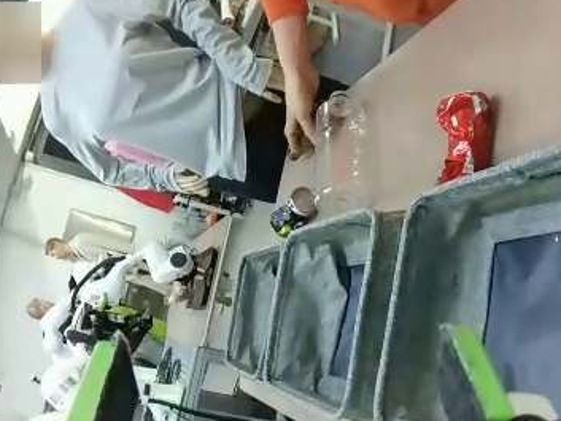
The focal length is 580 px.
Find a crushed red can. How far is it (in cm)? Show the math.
Pixel: (463, 113)
Endpoints: (448, 138), (493, 138)
Apparent size = 493 − 448 = 45 px
Physical size ≈ 4.7 cm
Distance = focal length × physical size ÷ apparent size = 580 × 4.7 ÷ 45 = 60.6 cm
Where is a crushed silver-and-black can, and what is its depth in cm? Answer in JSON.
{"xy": [299, 205], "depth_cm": 102.9}
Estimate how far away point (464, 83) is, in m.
0.65
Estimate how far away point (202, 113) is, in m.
1.32
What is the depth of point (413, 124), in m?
0.76
